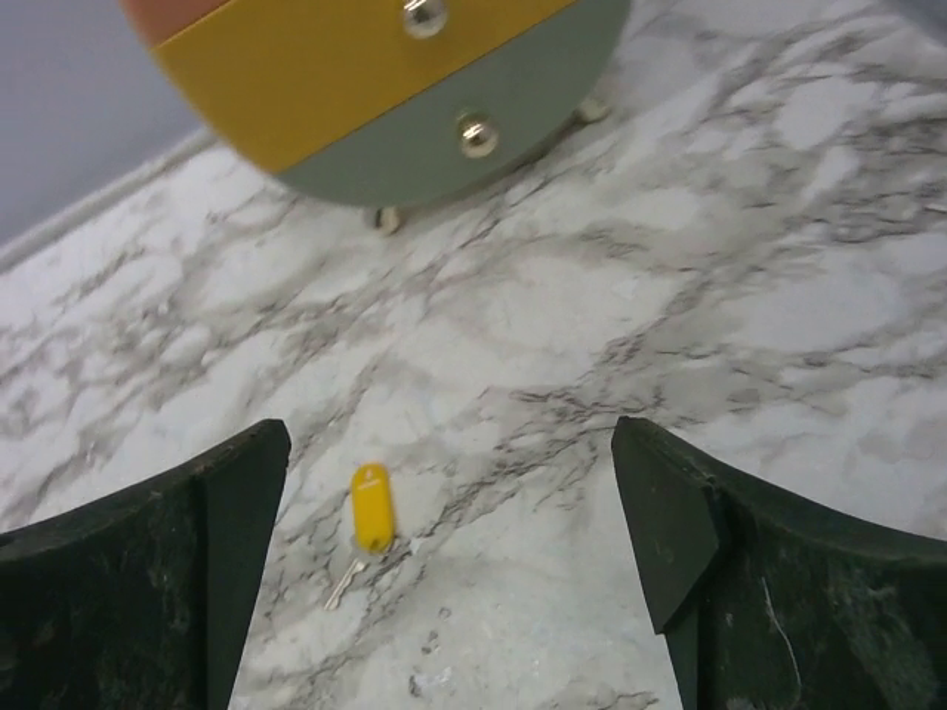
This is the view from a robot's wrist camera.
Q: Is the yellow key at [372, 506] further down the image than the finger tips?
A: yes
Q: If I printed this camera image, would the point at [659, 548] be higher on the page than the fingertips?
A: no
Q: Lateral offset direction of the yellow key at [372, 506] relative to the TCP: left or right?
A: left
